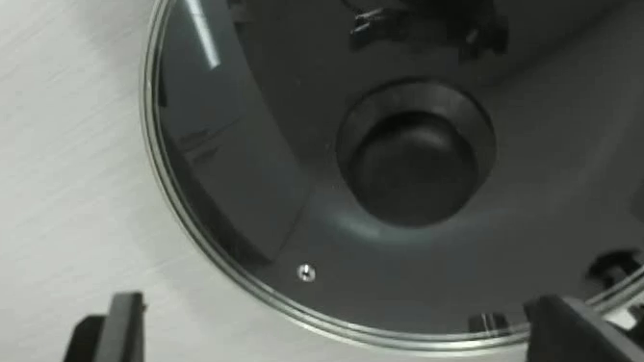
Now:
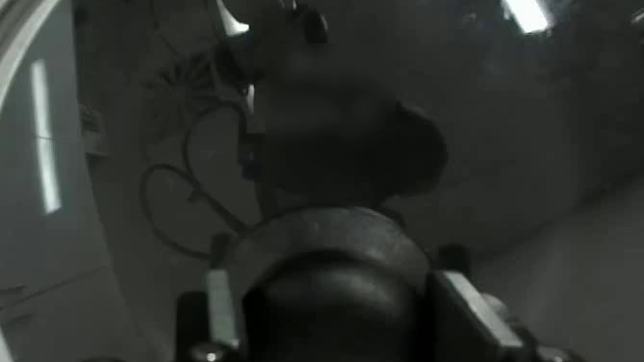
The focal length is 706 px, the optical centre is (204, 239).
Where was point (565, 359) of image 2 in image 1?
on the gripper
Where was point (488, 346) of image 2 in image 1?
on the gripper
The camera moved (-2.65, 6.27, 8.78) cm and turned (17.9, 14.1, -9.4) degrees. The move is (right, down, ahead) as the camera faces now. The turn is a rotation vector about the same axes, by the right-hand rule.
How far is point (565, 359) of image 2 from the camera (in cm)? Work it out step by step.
In image 1: it moves with the camera, so can't triangulate
Depth by eye ≈ 12.6 cm
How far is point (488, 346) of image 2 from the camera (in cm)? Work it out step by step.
In image 1: it moves with the camera, so can't triangulate
Depth by eye ≈ 13.5 cm
